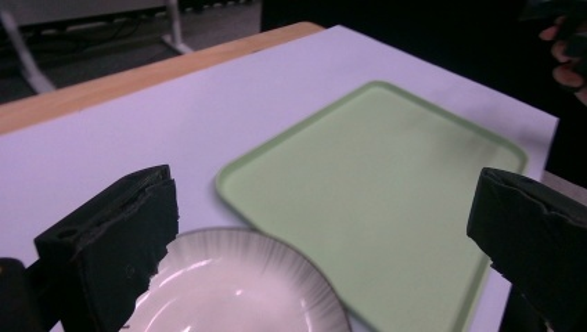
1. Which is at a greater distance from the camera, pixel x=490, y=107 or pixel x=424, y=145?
Pixel x=490, y=107.
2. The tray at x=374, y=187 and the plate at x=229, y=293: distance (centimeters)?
About 20 centimetres.
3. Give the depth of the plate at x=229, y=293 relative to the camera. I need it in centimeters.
About 24 centimetres.
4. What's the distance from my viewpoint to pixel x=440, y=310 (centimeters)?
About 26 centimetres.
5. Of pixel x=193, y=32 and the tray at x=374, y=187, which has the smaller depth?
The tray at x=374, y=187.
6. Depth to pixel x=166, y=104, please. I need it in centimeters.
About 42 centimetres.
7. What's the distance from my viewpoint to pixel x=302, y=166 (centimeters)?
About 36 centimetres.
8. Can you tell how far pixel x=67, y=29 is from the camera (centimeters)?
About 187 centimetres.
